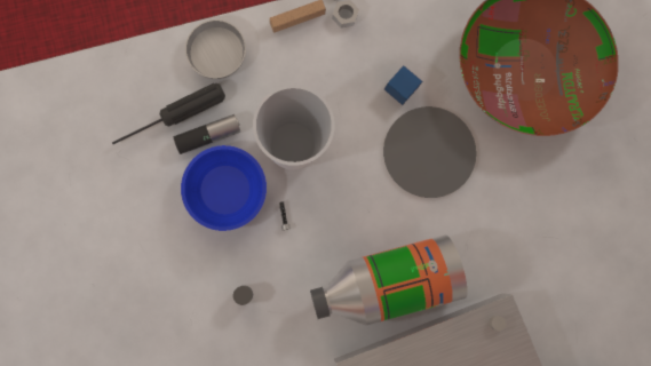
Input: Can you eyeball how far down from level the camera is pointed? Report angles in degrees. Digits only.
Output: 82
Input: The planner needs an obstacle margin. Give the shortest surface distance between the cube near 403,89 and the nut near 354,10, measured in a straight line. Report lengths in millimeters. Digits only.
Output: 73
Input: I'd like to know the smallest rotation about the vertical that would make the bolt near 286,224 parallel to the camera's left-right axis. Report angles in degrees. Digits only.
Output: 80
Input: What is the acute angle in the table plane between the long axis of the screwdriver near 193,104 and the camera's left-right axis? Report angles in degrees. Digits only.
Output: 27
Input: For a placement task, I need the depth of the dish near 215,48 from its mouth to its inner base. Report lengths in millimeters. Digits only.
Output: 13
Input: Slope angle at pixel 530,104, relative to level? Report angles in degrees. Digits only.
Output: 28
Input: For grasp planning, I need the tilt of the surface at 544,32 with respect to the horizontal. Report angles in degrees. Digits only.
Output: 31
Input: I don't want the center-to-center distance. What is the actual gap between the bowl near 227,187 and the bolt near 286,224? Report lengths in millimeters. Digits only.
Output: 22
